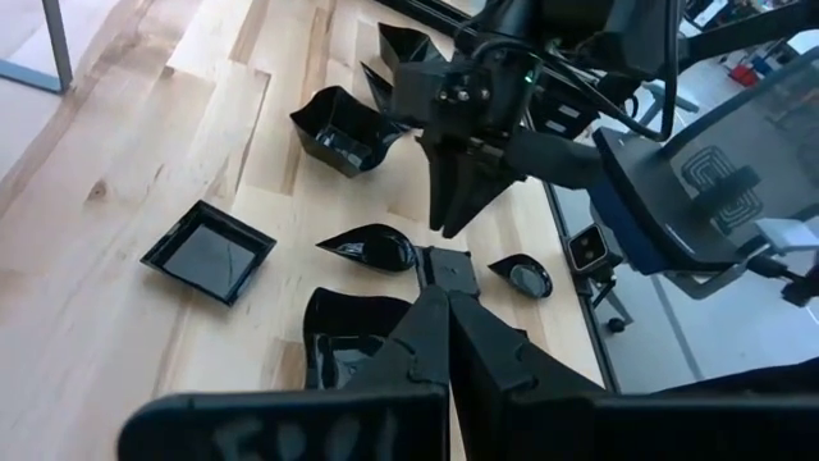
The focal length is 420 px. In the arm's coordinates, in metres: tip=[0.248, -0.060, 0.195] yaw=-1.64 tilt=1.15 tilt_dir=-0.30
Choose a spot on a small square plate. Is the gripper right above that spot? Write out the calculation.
Small square plate: pixel (447, 266)
Going straight down, the gripper lands: below the picture
Gap right in the picture ≈ 0.113 m
Gap up in the picture ≈ 0.179 m
Picture right, in the arm's axes = (cos(yaw), sin(yaw)) = (cos(-1.64), sin(-1.64)) = (-0.069, -0.998)
Picture up, in the arm's axes = (-sin(yaw), cos(yaw)) = (0.998, -0.069)
Move = gap right × picture right + gap up × picture up = 0.113 × (-0.069, -0.998) + 0.179 × (0.998, -0.069) = (0.171, -0.125) m
New position = tip + move = (0.248, -0.060) + (0.171, -0.125) = (0.419, -0.185) m
Length of the move = √(0.171² + (-0.125)²) = 0.212 m
Lined up (within 0.02 m)? 0.212 ≥ 0.02, so no
